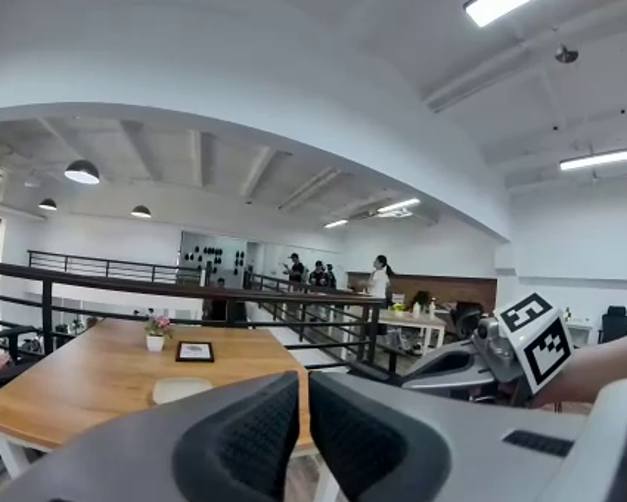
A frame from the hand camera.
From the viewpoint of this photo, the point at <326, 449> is 8.0 cm away.
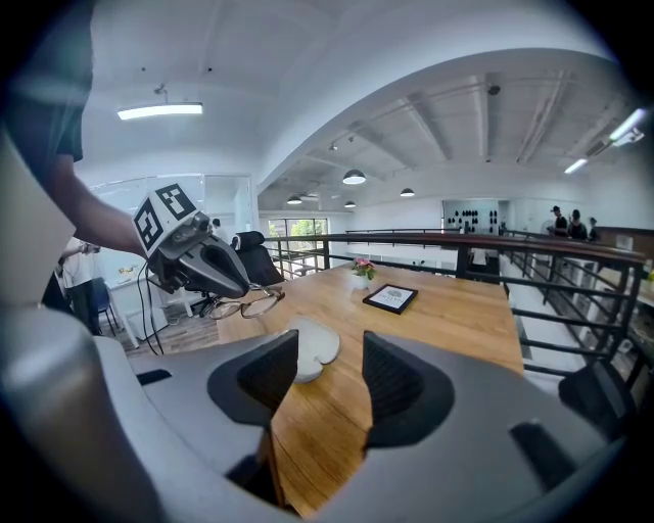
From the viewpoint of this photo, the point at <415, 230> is 539.6 cm away.
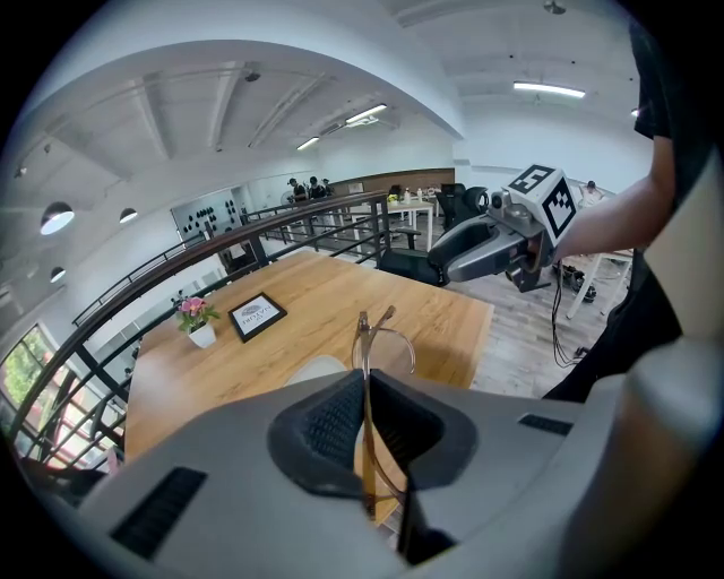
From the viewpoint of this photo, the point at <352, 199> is 129.2 cm away.
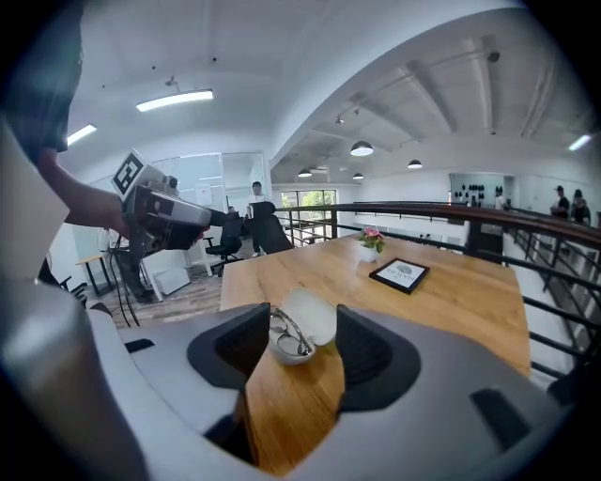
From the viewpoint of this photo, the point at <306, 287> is 45.1 cm away.
